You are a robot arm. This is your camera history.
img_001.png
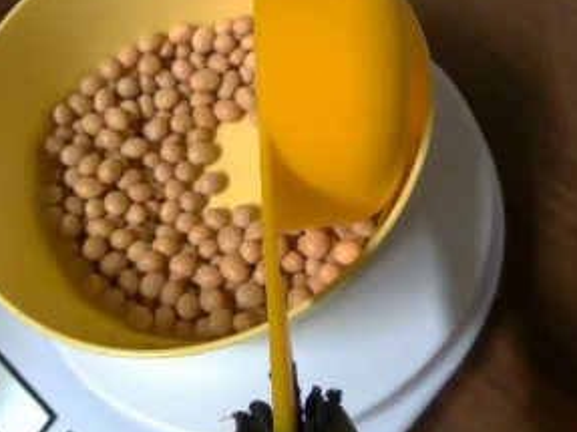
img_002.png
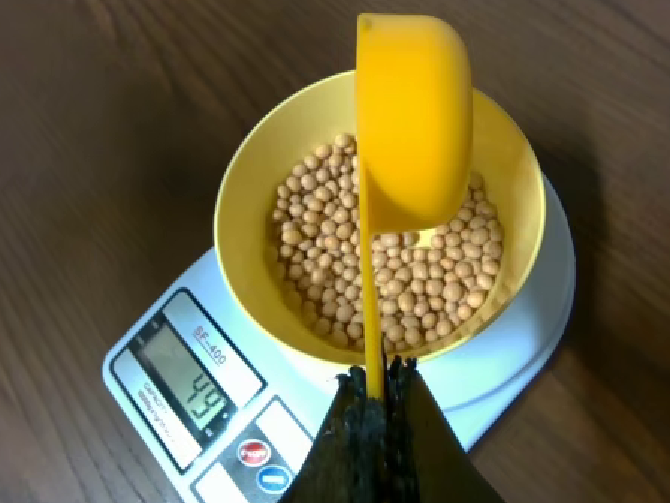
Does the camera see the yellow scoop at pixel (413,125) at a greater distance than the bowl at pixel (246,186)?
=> no
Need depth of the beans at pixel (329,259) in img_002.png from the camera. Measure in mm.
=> 202
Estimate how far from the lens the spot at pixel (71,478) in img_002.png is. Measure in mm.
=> 248
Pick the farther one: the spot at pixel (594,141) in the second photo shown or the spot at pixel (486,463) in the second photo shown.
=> spot at pixel (594,141) in the second photo shown
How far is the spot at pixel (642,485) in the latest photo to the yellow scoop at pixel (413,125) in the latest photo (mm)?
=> 184
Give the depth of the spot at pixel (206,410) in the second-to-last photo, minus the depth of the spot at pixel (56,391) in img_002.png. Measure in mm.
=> -86
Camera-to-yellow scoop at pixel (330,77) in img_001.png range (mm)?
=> 126
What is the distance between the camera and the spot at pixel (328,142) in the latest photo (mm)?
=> 214
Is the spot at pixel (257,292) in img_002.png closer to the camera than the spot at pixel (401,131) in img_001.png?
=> no
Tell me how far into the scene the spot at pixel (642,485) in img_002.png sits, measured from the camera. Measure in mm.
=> 194
